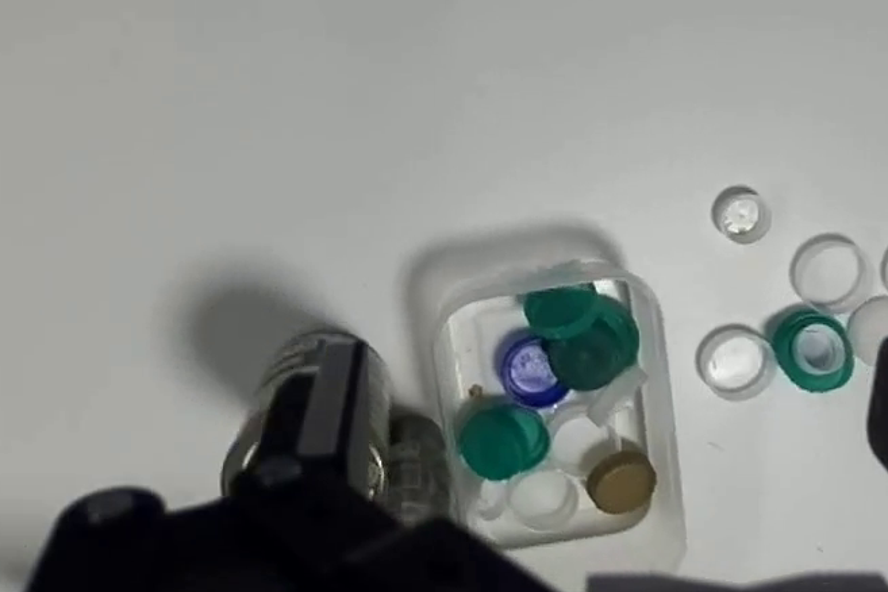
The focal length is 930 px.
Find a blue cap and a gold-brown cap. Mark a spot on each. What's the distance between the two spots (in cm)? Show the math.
Blue cap: at (537, 388), depth ~ 50.7 cm
Gold-brown cap: at (621, 480), depth ~ 51.6 cm
Difference across the image ~ 7.1 cm
Depth difference = 51.6 - 50.7 = 0.9 cm
Distance = sqrt(difference across the image**2 + depth difference**2) = sqrt(7.1**2 + 0.9**2) = 7.2 cm
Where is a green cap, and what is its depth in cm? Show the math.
Position in the image: (506, 439)
Edge pixels: (464, 458), (541, 419)
Span in pixels = sqrt((541 - 464)**2 + (458 - 419)**2) = 86 px
Actual span ~ 4.8 cm
Distance = focal length * actual span / span in pixels = 930 * 4.8 / 86 = 51.9 cm
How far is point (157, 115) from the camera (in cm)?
47.4
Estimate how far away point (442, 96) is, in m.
0.475
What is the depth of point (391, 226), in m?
0.493
